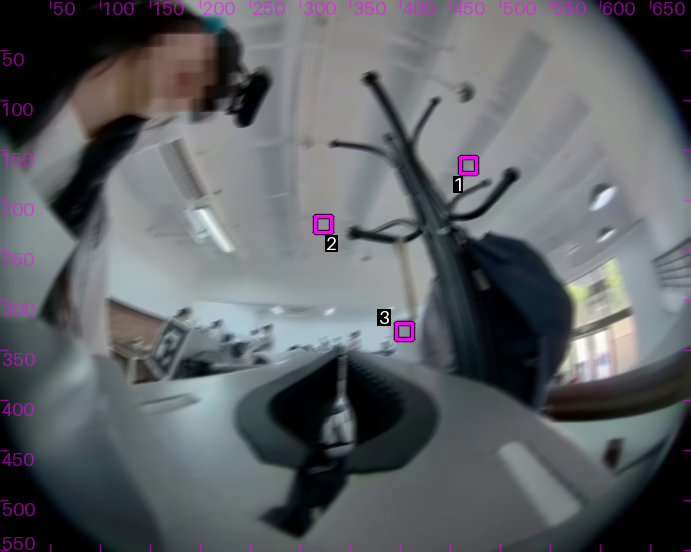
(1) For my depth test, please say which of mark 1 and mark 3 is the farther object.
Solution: mark 1
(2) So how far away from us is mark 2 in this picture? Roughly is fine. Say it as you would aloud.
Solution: three hundred twenty-nine centimetres
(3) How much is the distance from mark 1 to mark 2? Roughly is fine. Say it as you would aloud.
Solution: two hundred ninety-seven centimetres
